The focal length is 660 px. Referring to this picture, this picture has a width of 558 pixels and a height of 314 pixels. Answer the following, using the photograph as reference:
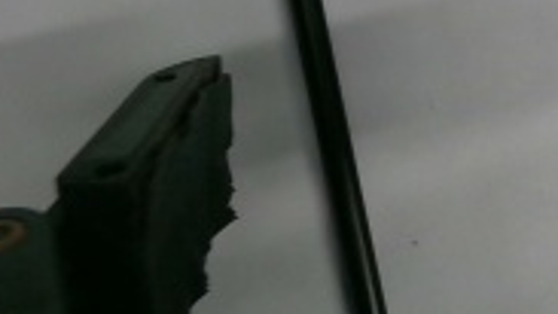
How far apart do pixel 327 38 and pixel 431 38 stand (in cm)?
2.6

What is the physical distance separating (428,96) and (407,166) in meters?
0.017

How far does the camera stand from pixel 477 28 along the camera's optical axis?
0.156 metres

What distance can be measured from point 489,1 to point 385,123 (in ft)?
0.132

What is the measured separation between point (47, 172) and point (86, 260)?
0.254 ft

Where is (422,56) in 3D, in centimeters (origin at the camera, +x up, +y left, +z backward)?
(2.4, -3.4, -15.4)

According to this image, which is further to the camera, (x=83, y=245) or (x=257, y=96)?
(x=257, y=96)

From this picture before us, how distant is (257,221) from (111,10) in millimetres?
57

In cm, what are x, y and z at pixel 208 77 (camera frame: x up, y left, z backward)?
(1.3, 1.1, -10.4)

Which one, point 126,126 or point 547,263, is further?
point 547,263

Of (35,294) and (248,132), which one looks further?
(248,132)

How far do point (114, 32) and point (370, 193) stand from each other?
0.068 m

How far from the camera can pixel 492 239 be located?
0.157m

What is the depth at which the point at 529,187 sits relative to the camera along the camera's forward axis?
158 mm

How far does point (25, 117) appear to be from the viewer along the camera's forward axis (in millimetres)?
147

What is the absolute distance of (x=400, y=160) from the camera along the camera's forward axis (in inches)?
6.08

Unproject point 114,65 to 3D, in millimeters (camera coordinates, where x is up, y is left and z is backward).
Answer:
(20, 36, -149)

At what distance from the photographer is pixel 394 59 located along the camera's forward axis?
0.154m

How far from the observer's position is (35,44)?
0.483ft

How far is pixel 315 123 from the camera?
0.152m

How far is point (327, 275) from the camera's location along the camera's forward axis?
15.4cm
